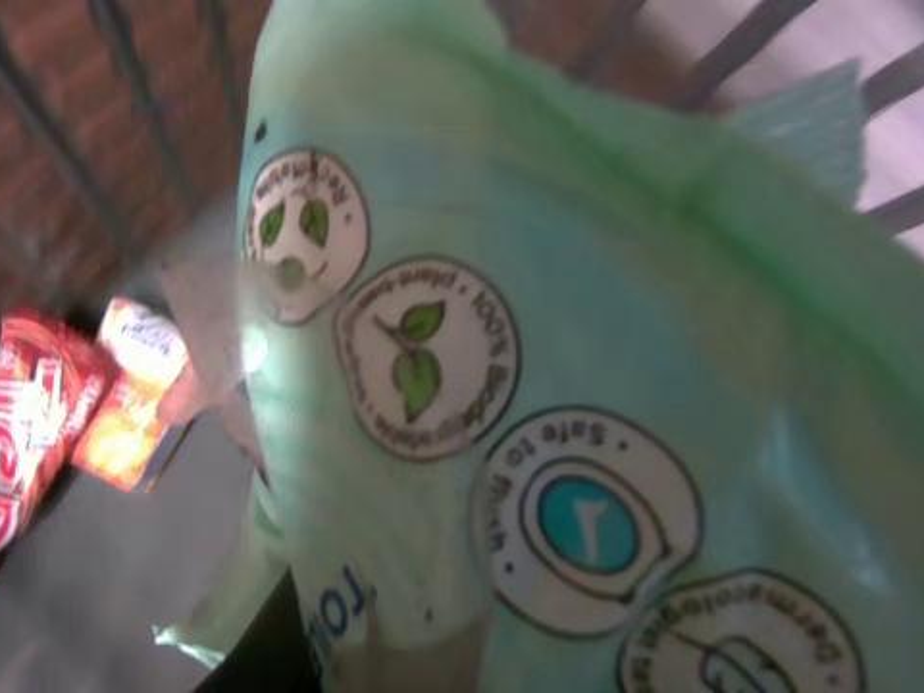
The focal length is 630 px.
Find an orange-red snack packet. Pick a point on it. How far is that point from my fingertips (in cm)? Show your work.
Where the fingertips would meet: at (376, 568), depth ≈ 9.5 cm
Orange-red snack packet: at (139, 337), depth ≈ 29.3 cm
Ahead = object depth - fingertip depth = 29.3 - 9.5 = 19.8 cm
Right of the fingertips ≈ -11.3 cm
Down from the fingertips ≈ -3.8 cm
Straight-line distance = sqrt(ahead^2 + right^2 + down^2) = sqrt(19.8^2 + (-11.3)^2 + (-3.8)^2) = 23.1 cm
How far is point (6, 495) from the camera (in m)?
0.269
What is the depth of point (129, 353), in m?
0.291
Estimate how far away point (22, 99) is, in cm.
18.6
